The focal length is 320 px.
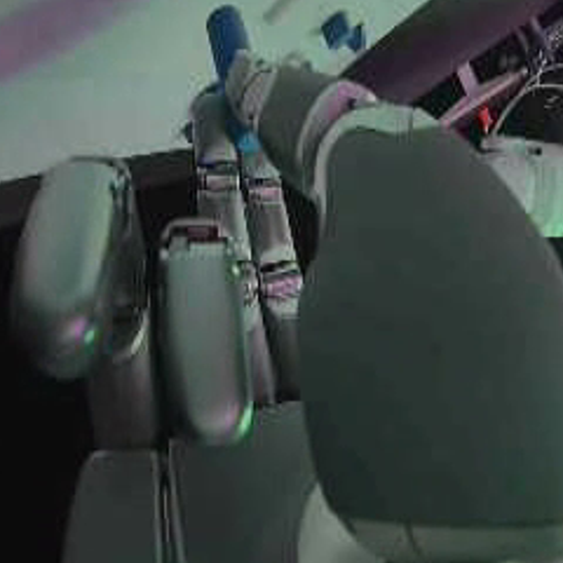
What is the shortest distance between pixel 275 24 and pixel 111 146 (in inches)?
6.09

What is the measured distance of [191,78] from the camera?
0.699ft

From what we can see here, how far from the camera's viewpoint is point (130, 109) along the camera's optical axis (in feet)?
0.68

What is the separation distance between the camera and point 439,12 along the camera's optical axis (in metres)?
0.28

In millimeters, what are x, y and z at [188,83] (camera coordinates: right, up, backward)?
(-74, 117, -217)

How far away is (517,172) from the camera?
322mm

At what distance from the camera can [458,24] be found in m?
0.34

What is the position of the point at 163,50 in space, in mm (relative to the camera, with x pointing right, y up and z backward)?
(-78, 110, -168)

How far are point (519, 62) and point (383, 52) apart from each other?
142.9 centimetres

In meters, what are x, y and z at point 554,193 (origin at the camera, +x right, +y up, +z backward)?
(0.375, 0.083, -0.322)

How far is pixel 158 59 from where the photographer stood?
174 mm

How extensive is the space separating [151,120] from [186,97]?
0.109 feet

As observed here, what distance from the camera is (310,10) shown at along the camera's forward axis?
0.639 feet

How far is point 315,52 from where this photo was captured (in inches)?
10.03

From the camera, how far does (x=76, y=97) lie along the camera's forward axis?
0.528ft
